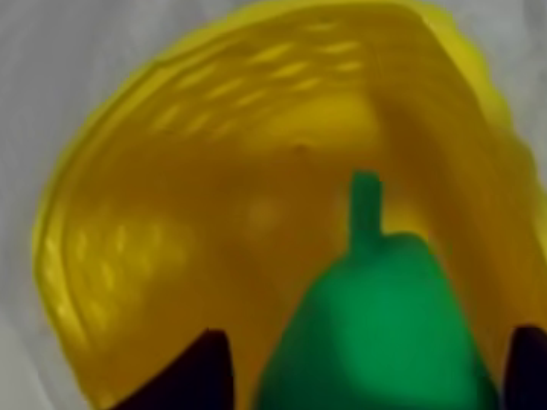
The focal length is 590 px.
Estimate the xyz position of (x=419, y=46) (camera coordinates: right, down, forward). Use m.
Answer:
(0.049, -0.055, 0.193)

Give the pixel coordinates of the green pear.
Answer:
(377, 366)

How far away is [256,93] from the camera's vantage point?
265mm

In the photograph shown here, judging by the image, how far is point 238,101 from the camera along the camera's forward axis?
0.266 meters

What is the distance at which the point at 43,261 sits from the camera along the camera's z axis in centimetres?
24.4

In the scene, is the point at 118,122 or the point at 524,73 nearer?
the point at 118,122

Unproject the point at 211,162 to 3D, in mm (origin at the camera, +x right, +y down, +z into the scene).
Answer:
(-32, -22, 300)

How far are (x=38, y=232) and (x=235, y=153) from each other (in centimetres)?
11.1

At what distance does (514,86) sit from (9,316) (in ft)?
1.225

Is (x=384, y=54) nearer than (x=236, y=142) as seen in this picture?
Yes

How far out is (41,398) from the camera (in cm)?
39.7

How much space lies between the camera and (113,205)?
26.4 centimetres

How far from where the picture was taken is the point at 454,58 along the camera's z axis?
0.172 m

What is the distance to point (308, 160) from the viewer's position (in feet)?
1.018

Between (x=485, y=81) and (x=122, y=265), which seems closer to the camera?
(x=485, y=81)

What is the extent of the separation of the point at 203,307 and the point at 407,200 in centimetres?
12.0

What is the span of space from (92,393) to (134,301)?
5.3cm

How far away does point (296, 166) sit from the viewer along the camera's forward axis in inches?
12.32
